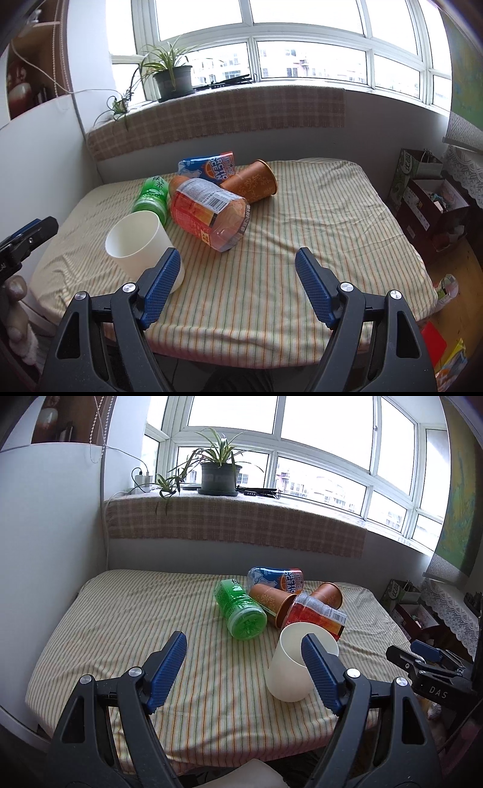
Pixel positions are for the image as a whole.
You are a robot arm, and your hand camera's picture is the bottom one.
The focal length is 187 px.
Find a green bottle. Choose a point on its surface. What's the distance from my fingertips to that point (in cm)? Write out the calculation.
Where the fingertips would meet: pixel (242, 636), depth ≈ 13.1 cm
Green bottle: pixel (240, 610), depth ≈ 28.5 cm
Ahead = object depth - fingertip depth = 28.5 - 13.1 = 15.4 cm
Right of the fingertips ≈ -0.3 cm
Down from the fingertips ≈ 0.0 cm
Total distance = √(ahead² + right² + down²) = √(15.4² + (-0.3)² + 0.0²) = 15.4 cm
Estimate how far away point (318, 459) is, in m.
1.021
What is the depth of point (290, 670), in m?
0.181
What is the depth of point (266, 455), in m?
1.036
